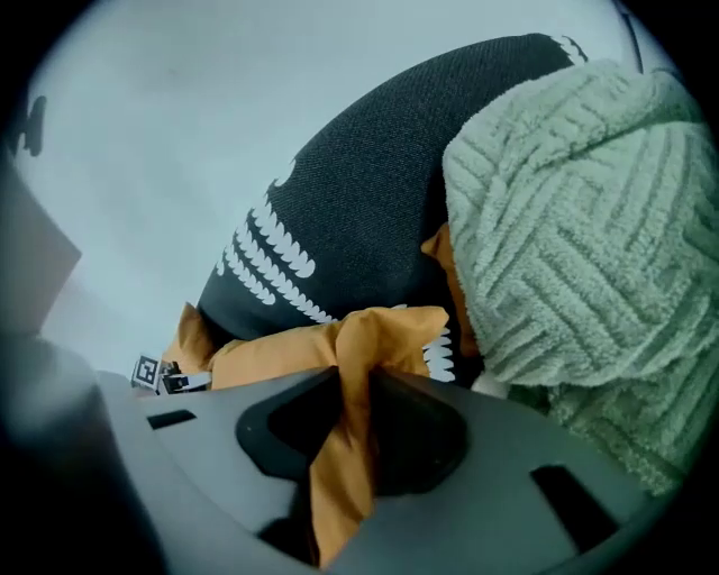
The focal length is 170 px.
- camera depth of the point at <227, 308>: 39cm
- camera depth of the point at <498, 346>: 11cm
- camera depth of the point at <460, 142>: 11cm
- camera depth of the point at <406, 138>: 15cm
